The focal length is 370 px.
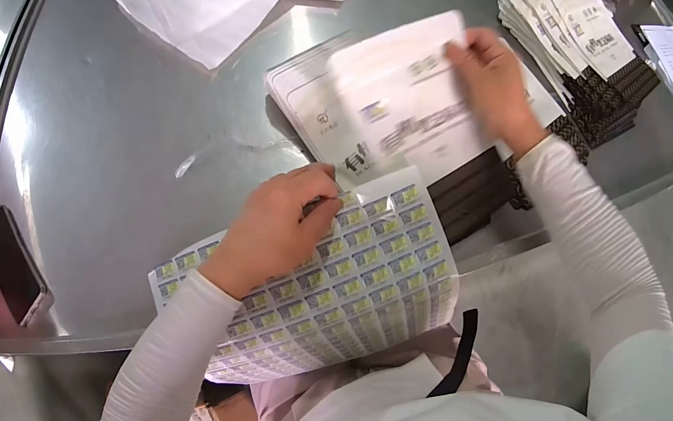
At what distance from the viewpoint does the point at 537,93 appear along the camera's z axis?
435 millimetres

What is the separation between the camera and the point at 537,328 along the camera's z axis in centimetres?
105.7

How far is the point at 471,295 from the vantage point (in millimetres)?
1089

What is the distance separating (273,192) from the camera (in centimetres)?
29.4

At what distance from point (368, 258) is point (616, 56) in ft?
1.716

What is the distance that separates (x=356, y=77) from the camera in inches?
12.52

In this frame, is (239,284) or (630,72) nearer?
(239,284)

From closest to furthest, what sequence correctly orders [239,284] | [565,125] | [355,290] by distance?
1. [239,284]
2. [355,290]
3. [565,125]

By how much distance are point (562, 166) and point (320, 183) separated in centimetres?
22.0

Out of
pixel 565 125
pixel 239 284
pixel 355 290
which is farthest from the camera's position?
pixel 565 125

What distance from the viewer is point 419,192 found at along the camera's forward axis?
0.334m

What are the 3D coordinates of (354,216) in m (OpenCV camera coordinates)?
(0.017, 0.006, 0.346)

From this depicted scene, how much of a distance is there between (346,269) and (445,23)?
254mm

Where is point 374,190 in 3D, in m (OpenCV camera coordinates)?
(0.034, -0.018, 0.335)

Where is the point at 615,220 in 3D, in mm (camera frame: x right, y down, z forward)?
(254, 15, 266)

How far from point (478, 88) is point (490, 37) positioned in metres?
0.055

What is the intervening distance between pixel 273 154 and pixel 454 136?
198mm

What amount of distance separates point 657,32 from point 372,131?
751 millimetres

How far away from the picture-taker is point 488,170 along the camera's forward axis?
0.367m

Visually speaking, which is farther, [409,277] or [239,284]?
[409,277]

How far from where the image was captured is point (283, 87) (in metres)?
0.378

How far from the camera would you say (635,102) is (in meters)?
0.397

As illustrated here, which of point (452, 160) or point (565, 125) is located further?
point (565, 125)
